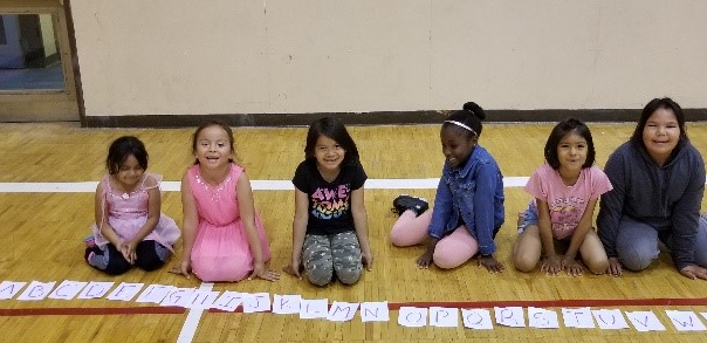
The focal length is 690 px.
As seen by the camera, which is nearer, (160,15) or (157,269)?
(157,269)

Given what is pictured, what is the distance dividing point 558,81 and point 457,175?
10.0ft

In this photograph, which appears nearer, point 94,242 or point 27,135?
point 94,242

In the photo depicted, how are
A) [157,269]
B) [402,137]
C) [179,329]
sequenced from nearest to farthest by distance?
[179,329]
[157,269]
[402,137]

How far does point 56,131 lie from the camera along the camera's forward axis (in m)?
5.90

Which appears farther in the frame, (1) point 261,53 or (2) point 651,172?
(1) point 261,53

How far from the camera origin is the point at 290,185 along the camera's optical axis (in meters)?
4.52

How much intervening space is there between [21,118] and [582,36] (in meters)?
4.90

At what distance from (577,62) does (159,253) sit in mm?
3962

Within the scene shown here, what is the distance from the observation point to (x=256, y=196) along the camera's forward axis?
4316mm

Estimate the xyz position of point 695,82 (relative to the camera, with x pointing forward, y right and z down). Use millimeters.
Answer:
(5793, 2947, -766)

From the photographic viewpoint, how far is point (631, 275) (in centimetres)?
316

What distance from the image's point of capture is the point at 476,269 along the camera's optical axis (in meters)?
3.28

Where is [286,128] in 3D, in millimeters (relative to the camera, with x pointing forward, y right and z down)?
(5958, -575, -372)

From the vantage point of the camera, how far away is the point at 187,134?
581 cm

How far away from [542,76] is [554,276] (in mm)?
3049

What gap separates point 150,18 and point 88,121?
3.46ft

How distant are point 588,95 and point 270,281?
377cm

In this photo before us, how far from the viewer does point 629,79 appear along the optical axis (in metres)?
5.79

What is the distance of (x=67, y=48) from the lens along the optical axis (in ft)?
19.7

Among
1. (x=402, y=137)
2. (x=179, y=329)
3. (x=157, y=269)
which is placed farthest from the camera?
(x=402, y=137)

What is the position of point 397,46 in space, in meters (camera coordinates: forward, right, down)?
(5.79, 0.37, -1.05)

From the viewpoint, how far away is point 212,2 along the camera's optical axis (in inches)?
224
